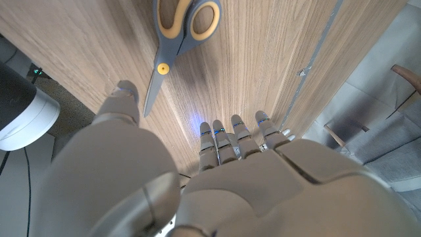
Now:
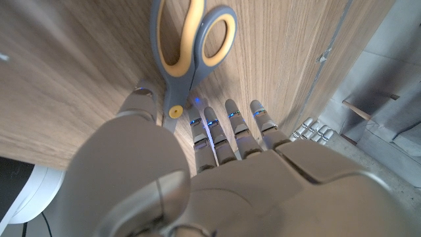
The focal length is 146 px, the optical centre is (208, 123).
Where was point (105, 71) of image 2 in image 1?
[115, 15]
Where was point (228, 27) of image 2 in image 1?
[215, 14]
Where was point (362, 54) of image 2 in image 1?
[344, 85]
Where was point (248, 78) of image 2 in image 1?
[230, 66]
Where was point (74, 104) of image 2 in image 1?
[87, 33]
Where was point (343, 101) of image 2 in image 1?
[325, 125]
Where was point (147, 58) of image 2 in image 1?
[148, 17]
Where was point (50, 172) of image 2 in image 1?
[45, 111]
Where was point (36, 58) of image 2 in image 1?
out of view
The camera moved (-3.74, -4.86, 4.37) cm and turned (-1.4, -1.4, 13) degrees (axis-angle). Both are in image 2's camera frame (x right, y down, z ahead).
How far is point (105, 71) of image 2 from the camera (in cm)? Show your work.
In image 1: (115, 15)
Lens distortion: small, but non-square pixels can throw off triangulation
Depth by eye: about 11.6 cm
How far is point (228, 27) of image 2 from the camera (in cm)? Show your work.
In image 1: (215, 14)
Lens distortion: small, but non-square pixels can throw off triangulation
Depth by eye: about 14.6 cm
